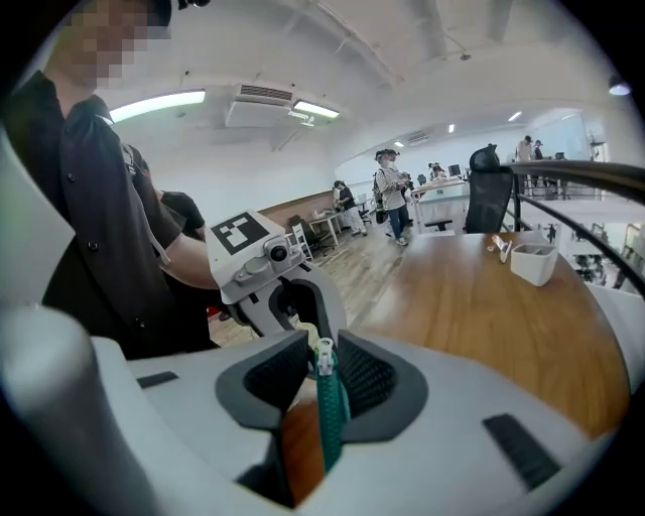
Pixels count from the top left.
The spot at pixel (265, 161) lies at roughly 10 feet from the camera.
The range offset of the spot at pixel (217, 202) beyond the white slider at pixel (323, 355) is 8 feet.
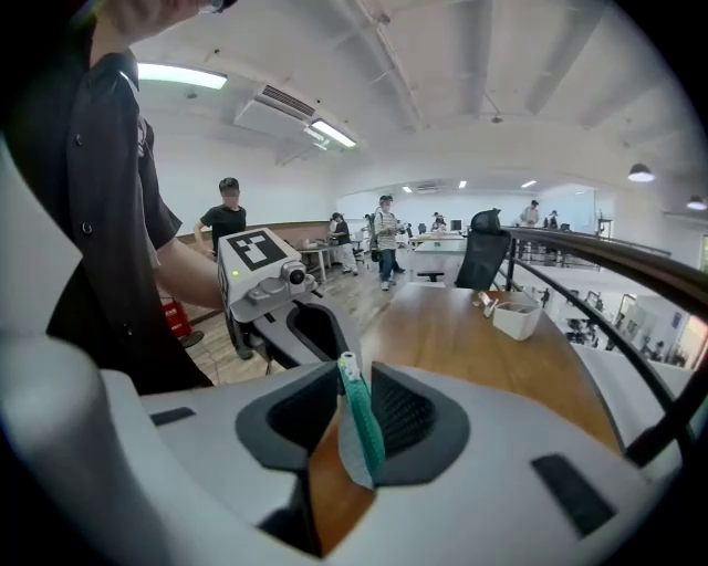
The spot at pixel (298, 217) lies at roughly 12 feet from the camera.
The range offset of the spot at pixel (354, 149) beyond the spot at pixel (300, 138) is 4 feet.
